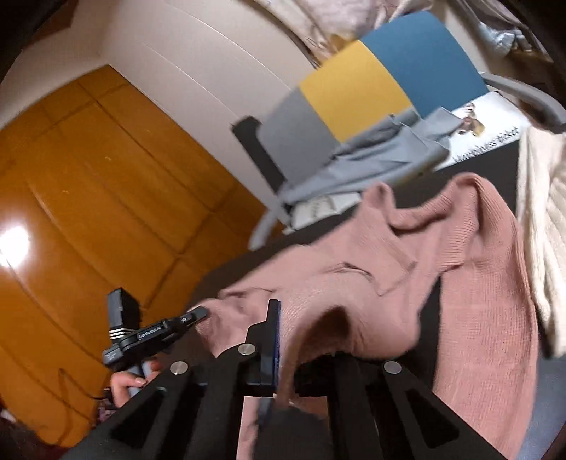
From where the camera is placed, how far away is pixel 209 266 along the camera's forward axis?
4.310 feet

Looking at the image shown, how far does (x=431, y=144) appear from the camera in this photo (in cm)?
47.7

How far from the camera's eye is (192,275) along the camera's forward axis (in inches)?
47.95

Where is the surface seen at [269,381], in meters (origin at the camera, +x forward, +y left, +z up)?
(0.063, 0.004, -0.045)

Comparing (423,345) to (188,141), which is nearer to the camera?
(423,345)

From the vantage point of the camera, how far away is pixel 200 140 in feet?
4.819

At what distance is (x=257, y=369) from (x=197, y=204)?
4.762ft

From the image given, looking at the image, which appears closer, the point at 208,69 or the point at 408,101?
the point at 408,101

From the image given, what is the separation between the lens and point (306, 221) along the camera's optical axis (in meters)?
0.844

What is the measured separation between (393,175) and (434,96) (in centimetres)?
44.7

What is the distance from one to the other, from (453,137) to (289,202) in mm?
787

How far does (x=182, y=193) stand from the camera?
1.301m

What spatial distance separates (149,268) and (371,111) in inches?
52.65

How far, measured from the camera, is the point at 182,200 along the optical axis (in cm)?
128.7

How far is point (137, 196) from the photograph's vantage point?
1.070 metres

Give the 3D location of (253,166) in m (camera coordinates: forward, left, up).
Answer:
(1.528, 0.212, 0.609)

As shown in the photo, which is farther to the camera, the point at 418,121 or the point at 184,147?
the point at 184,147
